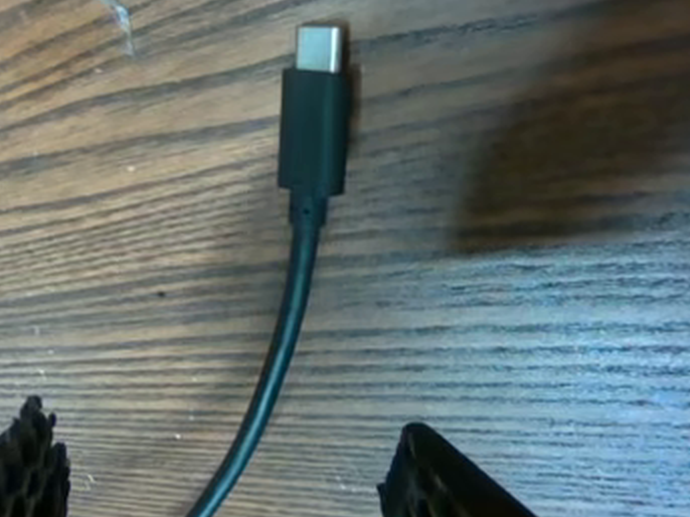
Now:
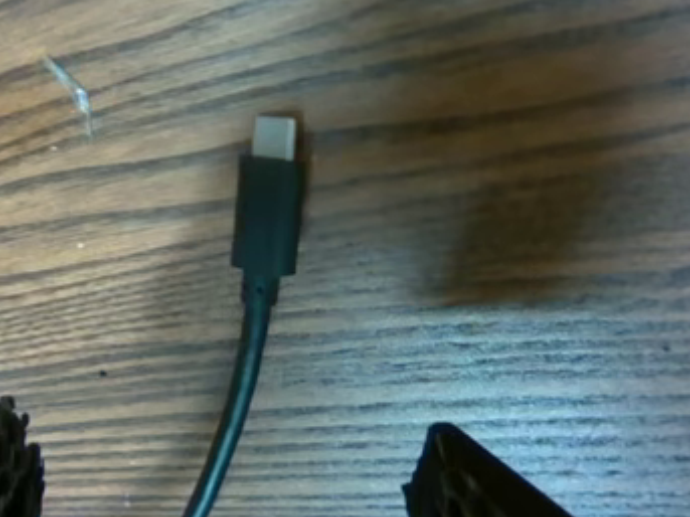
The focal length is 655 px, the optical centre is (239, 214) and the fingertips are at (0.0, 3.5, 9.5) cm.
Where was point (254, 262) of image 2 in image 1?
[300, 182]
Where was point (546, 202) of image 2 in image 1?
[625, 109]
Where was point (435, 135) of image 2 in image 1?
[496, 37]
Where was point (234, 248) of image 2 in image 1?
[280, 168]
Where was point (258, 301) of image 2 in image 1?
[306, 224]
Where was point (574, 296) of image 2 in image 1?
[655, 215]
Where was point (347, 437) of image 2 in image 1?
[403, 360]
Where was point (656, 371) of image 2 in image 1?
out of view
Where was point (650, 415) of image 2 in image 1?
out of view
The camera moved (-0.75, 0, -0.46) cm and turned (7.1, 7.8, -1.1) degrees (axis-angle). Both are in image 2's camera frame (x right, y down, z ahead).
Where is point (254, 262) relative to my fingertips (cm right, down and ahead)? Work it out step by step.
Match in image 1: (300, 182)
Lens distortion: small
Corrected for the turn = (300, 182) rotated by (-7.1, -7.8, 1.1) degrees = (210, 264)
Shift in x = 210 - 254 = -44 px
Pixels from centre = 210 - 239 = -29 px
Depth = (focal length · move right - pixels from centre · move ahead) / shift = (655 · (-0.75) - (-29) · (-0.46)) / (-44) = (-491.25 - 13.34) / (-44) = -504.59 / (-44) = 11.5 cm
Right of the camera = (x - centre x) · depth / focal length = (254 - 239) · 11.5 / 655 = 0.3 cm
Down from the camera = (y - centre y) · depth / focal length = (262 - 214) · 11.5 / 655 = 0.8 cm
From the fingertips = (right, down, depth) - fingertips = (0.3, 0.8, 11.5) - (0.0, 3.5, 9.5) = (0.3, -2.7, 2.0) cm
Is that point where the fingertips would close? no
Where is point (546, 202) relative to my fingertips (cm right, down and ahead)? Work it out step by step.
Match in image 1: (625, 109)
Lens distortion: small
Corrected for the turn = (625, 109) rotated by (-7.1, -7.8, 1.1) degrees = (511, 201)
Shift in x = 511 - 546 = -35 px
Pixels from centre = 511 - 239 = 272 px
Depth = (focal length · move right - pixels from centre · move ahead) / shift = (655 · (-0.75) - 272 · (-0.46)) / (-35) = (-491.25 - (-125.12)) / (-35) = -366.13 / (-35) = 10.5 cm
Right of the camera = (x - centre x) · depth / focal length = (546 - 239) · 10.5 / 655 = 4.9 cm
Down from the camera = (y - centre y) · depth / focal length = (202 - 214) · 10.5 / 655 = -0.2 cm
From the fingertips = (right, down, depth) - fingertips = (4.9, -0.2, 10.5) - (0.0, 3.5, 9.5) = (4.9, -3.7, 1.0) cm
Is that point where the fingertips would close? no
